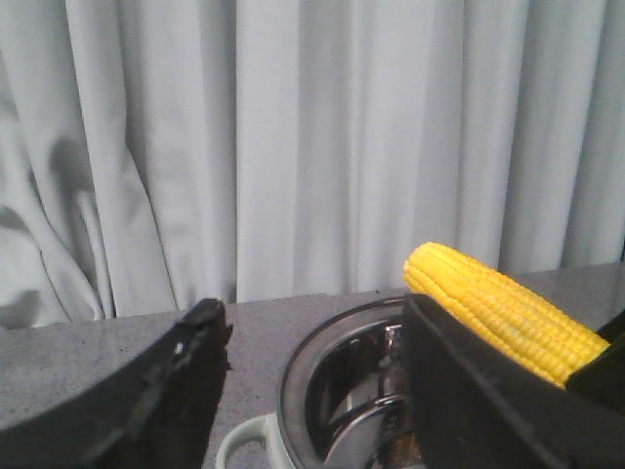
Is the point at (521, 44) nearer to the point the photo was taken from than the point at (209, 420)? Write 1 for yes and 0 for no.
0
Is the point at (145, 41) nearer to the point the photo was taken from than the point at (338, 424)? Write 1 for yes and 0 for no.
0
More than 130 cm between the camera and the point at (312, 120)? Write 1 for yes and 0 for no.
0
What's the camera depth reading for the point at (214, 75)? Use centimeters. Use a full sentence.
Along the camera's viewing axis, the point at (214, 75) is 57.8 cm out.
